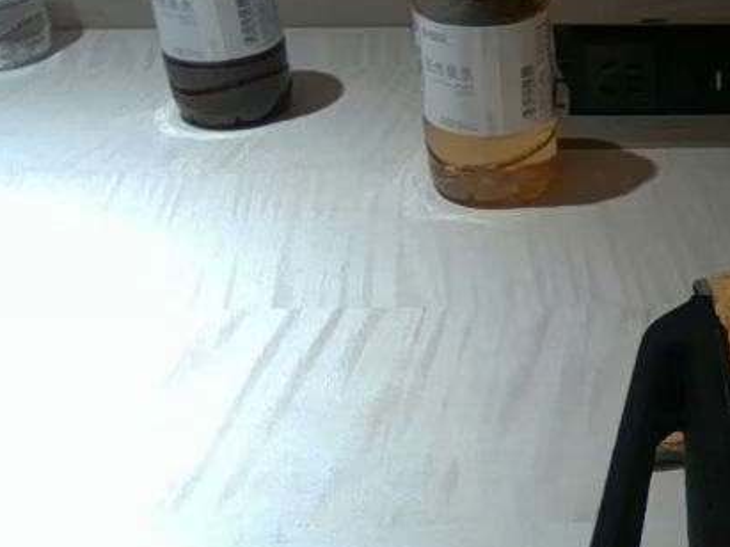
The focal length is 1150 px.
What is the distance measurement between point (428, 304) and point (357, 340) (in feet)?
0.12

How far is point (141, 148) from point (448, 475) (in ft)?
1.05

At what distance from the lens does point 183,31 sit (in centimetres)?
63.5

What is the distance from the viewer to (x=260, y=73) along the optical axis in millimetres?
652

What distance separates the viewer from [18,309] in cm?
53.1

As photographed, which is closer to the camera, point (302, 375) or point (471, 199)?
point (302, 375)

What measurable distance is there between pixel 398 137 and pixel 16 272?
198 millimetres

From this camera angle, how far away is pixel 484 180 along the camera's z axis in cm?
55.0

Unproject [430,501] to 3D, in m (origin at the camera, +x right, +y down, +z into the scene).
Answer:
(0.022, 0.077, 0.390)

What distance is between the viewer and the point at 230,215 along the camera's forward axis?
579mm

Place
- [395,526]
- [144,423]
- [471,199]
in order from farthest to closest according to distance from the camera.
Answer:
1. [471,199]
2. [144,423]
3. [395,526]

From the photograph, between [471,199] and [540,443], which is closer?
[540,443]

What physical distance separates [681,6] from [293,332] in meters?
0.39

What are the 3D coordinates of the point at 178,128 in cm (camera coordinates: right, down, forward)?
(-9.6, -7.7, 67.3)

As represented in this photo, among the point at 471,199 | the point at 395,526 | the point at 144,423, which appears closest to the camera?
the point at 395,526

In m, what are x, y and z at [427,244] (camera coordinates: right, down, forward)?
(0.029, -0.013, 0.536)

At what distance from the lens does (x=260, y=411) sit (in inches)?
17.62

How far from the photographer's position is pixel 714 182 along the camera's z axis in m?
0.56

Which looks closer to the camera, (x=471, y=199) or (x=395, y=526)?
(x=395, y=526)

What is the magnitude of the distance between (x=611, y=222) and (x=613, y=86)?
0.435 ft

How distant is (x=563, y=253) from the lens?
1.689ft

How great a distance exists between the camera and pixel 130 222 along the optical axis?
58.6 centimetres

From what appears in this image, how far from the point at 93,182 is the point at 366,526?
11.92 inches
